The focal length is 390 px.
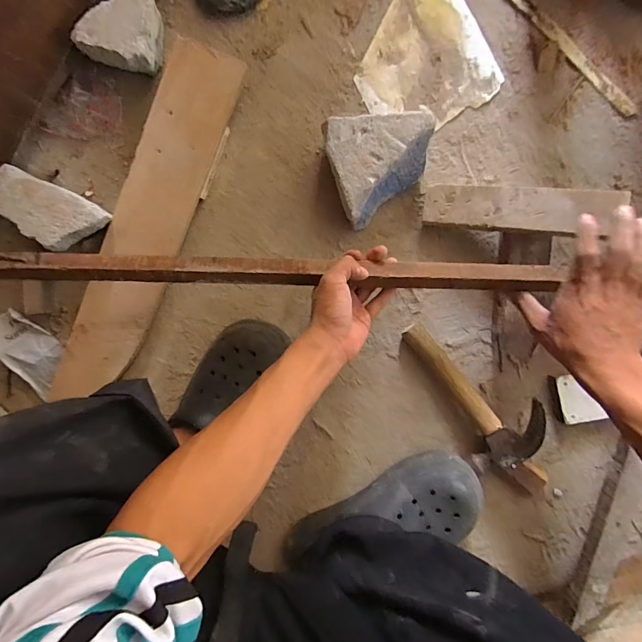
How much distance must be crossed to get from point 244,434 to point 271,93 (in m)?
0.470

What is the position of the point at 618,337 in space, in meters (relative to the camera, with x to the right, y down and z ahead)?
(0.286, 0.016, 0.412)

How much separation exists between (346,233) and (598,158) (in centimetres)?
33.7

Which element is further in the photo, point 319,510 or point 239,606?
point 319,510

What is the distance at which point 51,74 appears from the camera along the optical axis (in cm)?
49.4

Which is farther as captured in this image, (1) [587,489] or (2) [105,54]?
(1) [587,489]

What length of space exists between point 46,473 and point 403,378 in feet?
1.414

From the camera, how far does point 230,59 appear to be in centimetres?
49.2

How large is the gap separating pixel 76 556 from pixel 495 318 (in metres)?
0.523

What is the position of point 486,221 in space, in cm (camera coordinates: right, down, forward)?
(20.2, -12.5, 50.9)

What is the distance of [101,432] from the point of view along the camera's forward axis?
353 millimetres

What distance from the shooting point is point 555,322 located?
1.456 ft

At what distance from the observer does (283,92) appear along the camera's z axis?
1.787 feet

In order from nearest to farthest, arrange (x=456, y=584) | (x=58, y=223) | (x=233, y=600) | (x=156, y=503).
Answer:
(x=156, y=503), (x=233, y=600), (x=456, y=584), (x=58, y=223)

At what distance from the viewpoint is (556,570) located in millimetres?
577

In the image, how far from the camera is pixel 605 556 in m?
0.531

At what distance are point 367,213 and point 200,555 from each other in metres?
0.431

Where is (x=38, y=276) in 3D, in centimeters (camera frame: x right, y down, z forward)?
(-32.2, -5.0, 41.4)

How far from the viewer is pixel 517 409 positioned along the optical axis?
567mm

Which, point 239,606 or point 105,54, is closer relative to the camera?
point 239,606

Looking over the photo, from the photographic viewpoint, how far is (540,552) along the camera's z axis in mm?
573

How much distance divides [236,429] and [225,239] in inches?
12.30

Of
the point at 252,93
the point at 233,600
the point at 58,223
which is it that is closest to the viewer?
the point at 233,600
